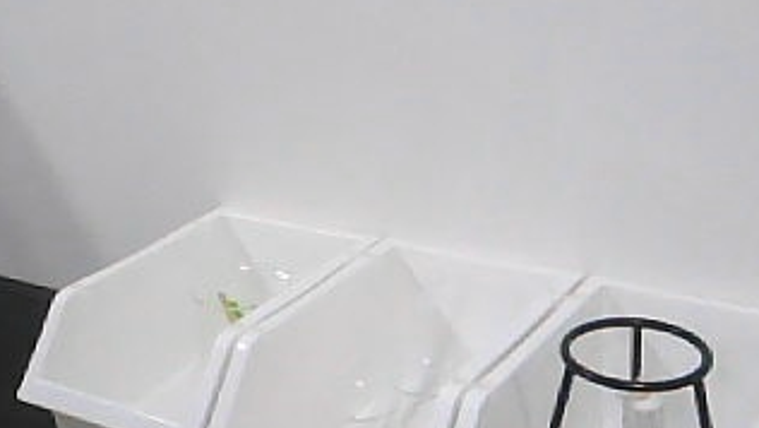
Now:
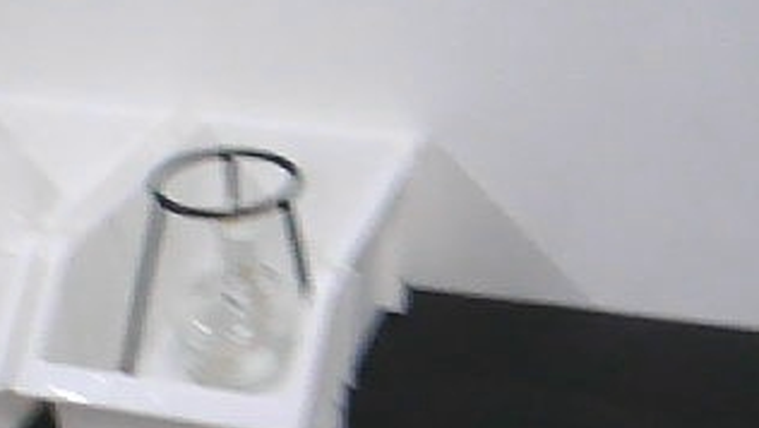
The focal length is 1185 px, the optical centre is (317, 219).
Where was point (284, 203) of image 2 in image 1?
[695, 382]
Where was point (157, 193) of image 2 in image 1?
[567, 357]
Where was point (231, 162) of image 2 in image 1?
[638, 332]
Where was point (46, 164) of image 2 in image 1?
[450, 311]
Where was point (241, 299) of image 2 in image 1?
out of view
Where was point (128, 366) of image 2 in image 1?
out of view
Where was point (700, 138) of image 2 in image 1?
out of view
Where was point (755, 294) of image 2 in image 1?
out of view
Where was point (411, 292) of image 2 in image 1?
out of view
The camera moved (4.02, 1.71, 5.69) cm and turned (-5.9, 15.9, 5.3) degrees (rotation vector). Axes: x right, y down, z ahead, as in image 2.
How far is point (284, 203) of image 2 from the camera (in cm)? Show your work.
In image 1: (695, 382)
Lens distortion: small
Corrected for the turn = (695, 382) rotated by (5.9, -15.9, -5.3) degrees = (360, 235)
Parallax in x = 360 − 284 = 76 px
Pixels from centre = 360 − 317 = 43 px
Depth = (focal length × move right − pixels from centre × move ahead) ÷ parallax = (1185 × 4.02 − 43 × 5.69) ÷ 76 = (4763.7 − 244.67) ÷ 76 = 4519.03 ÷ 76 = 59.5 cm
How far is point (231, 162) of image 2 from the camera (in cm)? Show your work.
In image 1: (638, 332)
Lens distortion: small
Corrected for the turn = (638, 332) rotated by (5.9, -15.9, -5.3) degrees = (304, 193)
Parallax in x = 304 − 231 = 73 px
Pixels from centre = 304 − 317 = -13 px
Depth = (focal length × move right − pixels from centre × move ahead) ÷ parallax = (1185 × 4.02 − (-13) × 5.69) ÷ 73 = (4763.7 − (-73.97)) ÷ 73 = 4837.67 ÷ 73 = 66.3 cm
